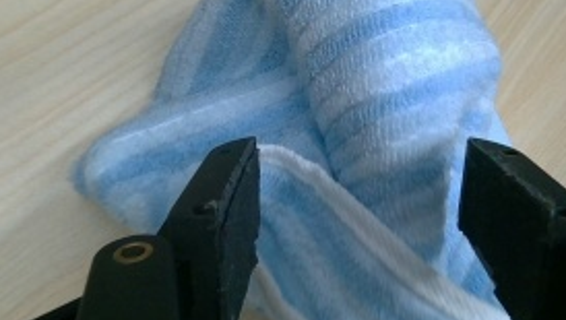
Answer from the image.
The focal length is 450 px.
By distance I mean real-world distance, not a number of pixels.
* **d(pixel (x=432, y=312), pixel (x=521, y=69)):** 0.188 m
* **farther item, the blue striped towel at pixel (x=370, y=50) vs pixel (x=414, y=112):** The blue striped towel at pixel (x=370, y=50)
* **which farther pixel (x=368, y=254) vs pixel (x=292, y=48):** Pixel (x=292, y=48)
